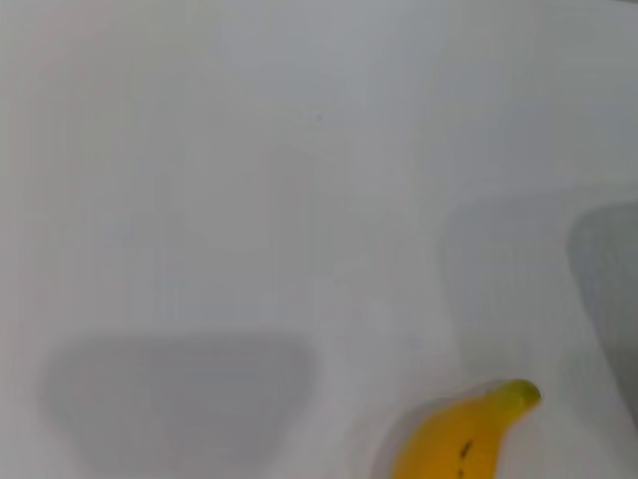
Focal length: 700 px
Comparing the banana at (462, 450) and point (1, 161), the more distant object is point (1, 161).
Between point (578, 245) and point (565, 450), the one that lies farther from the camera is point (578, 245).
As the crow flies, point (1, 161) to the banana at (462, 450) is 23.3 cm.
Point (117, 150) appears at a camera distance of 33.5 cm.
Comparing how far point (367, 7) and point (332, 247) are from the camera, the farther is point (367, 7).
The estimated distance from point (565, 450) to point (117, 150) is 24.1 cm.
